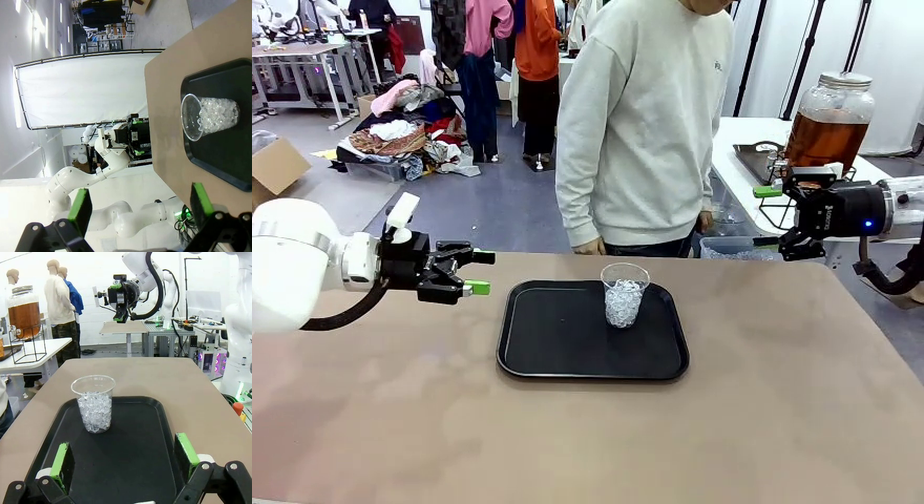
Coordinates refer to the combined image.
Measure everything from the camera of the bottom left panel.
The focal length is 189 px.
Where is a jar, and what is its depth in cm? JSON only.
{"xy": [24, 312], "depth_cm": 74.4}
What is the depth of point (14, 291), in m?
0.705
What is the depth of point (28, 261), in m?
3.144
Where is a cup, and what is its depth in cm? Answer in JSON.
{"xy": [94, 409], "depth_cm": 37.7}
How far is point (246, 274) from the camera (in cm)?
49.6
